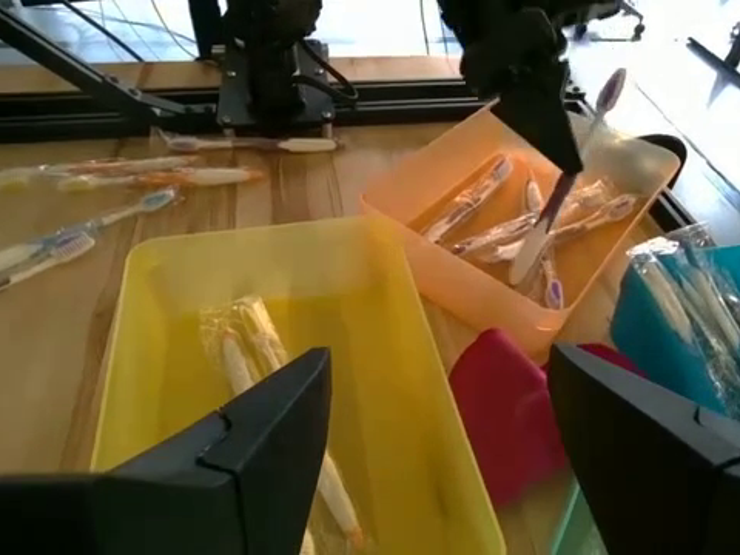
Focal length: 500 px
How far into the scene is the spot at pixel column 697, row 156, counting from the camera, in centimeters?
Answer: 210.2 centimeters.
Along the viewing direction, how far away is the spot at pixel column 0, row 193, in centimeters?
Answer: 48.4 centimeters.
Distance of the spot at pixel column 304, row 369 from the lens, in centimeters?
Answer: 9.0 centimeters.
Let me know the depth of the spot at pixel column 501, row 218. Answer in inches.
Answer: 18.5 inches.
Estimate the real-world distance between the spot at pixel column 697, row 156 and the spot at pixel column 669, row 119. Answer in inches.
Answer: 12.4 inches.
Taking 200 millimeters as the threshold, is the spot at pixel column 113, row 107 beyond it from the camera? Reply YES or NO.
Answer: YES.
